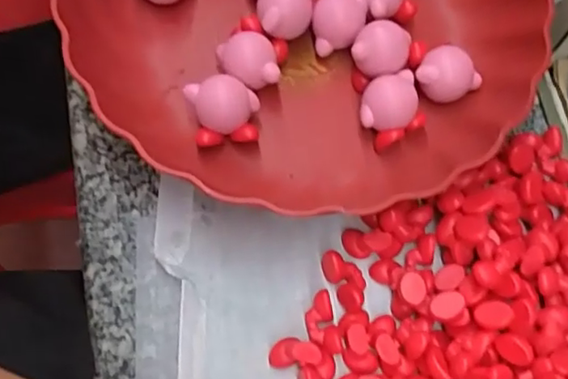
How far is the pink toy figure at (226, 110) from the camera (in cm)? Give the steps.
Endpoints: (187, 100), (259, 100)
Physical span ≈ 3.7 cm
Apparent span = 259 - 187 = 72 px
Focal length ≈ 590 px
Depth = focal length × physical span / apparent span = 590 × 3.7 / 72 = 30.3 cm
